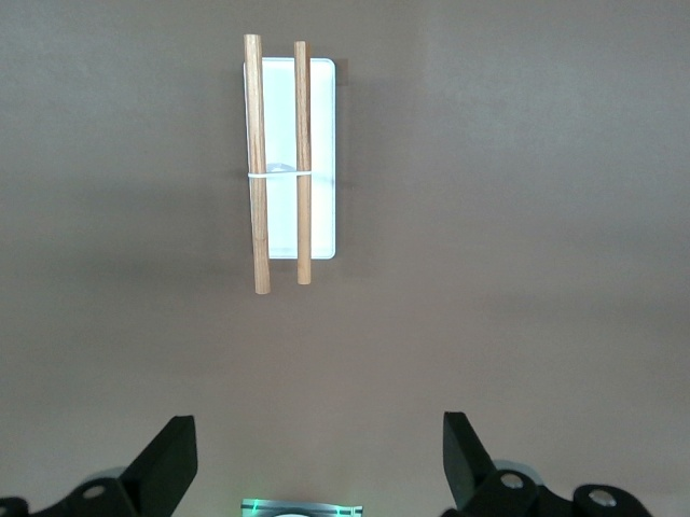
Prompt: how far away is the point at (87, 360) from the camera in this shot
A. 1110 mm
B. 307 mm
C. 2110 mm
D. 584 mm
Response: D

Prompt: how far away is the point at (74, 285) from the camera in this shot
A. 552 mm
B. 384 mm
C. 266 mm
Response: A

Prompt: how far away is the point at (401, 387) from the camera in this shot
A. 1098 mm
B. 609 mm
Response: B

